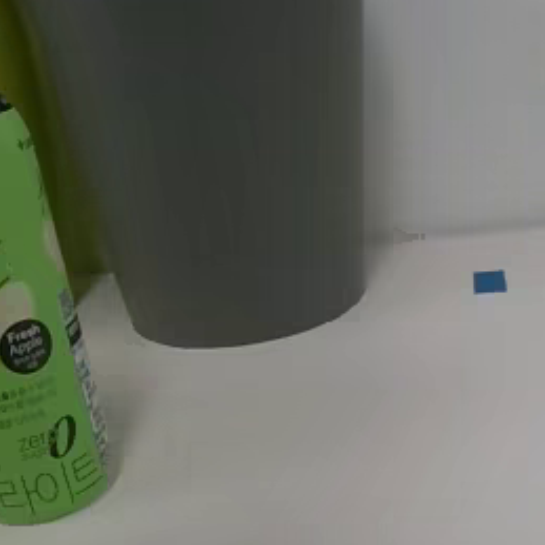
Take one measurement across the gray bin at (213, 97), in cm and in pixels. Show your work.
Physical span ~ 16.3 cm
Opposite edges: (73, 144), (360, 98)
Span in the image = sqrt((360 - 73)**2 + (144 - 98)**2) = 291 px
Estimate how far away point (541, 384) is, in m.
0.382
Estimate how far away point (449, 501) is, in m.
0.313
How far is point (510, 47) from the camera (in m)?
0.542
